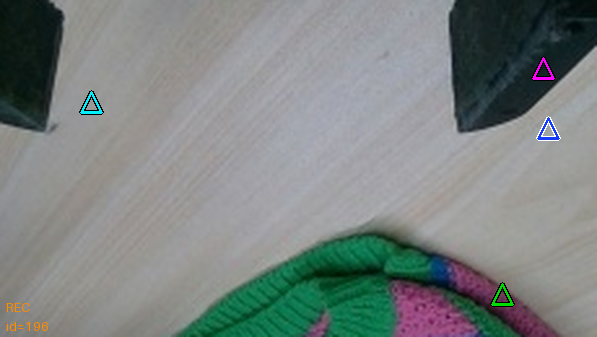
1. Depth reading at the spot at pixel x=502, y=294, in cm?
21 cm
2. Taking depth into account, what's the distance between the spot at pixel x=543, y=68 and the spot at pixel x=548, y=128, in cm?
10 cm
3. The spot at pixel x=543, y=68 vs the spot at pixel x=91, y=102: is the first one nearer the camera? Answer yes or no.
yes
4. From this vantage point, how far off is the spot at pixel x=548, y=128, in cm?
16 cm
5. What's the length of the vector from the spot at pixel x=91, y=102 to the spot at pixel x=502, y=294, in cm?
16 cm
